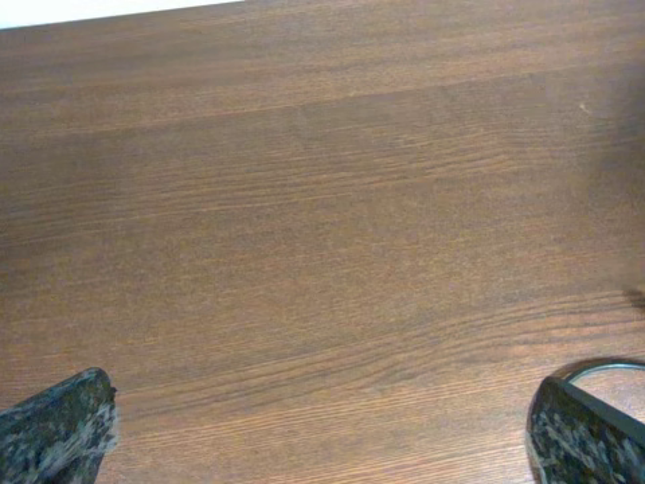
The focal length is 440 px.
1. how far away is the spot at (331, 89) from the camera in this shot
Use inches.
17.6 in
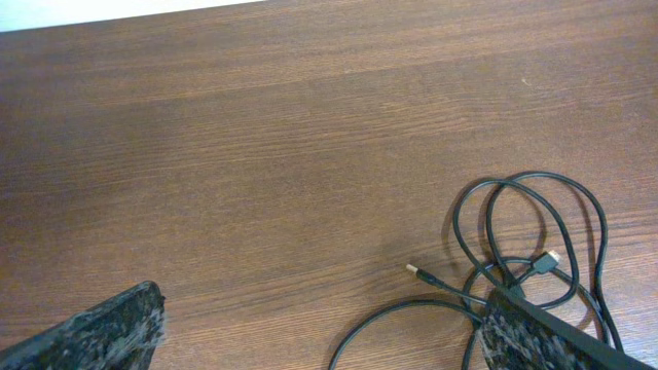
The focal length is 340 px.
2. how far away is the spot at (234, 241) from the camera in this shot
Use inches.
14.5 in
